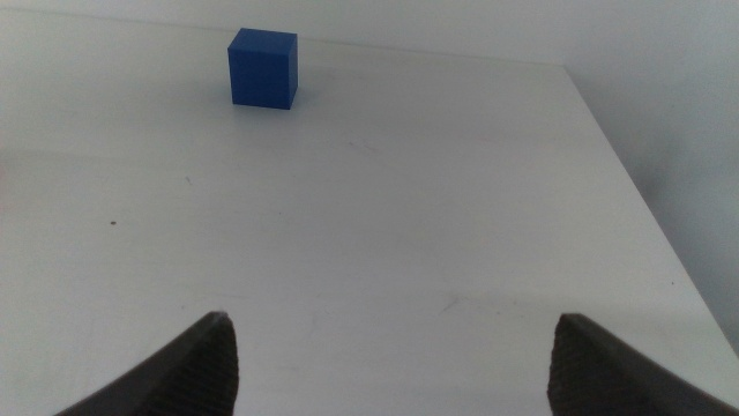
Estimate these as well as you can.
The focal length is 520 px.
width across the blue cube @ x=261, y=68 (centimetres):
6.0
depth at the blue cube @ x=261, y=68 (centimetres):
44.9
